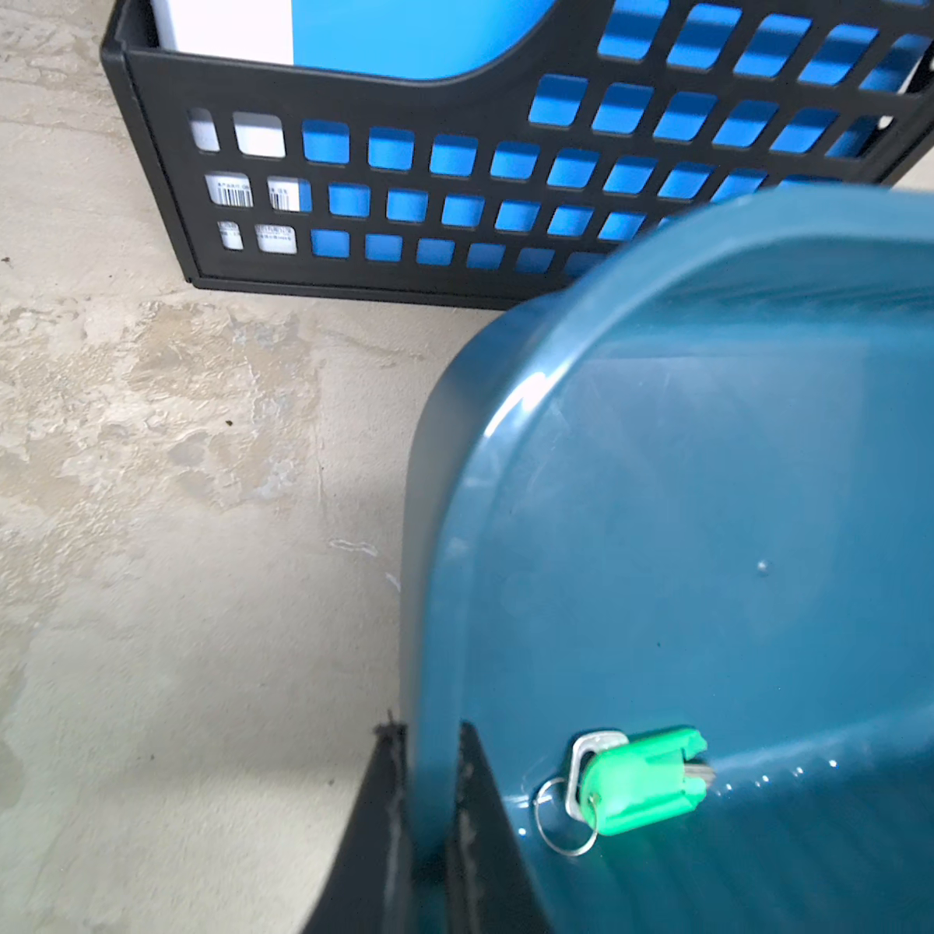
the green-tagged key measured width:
2.5 cm.
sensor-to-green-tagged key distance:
15.3 cm.
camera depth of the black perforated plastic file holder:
16.6 cm.
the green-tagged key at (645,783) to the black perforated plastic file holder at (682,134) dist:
18.7 cm.
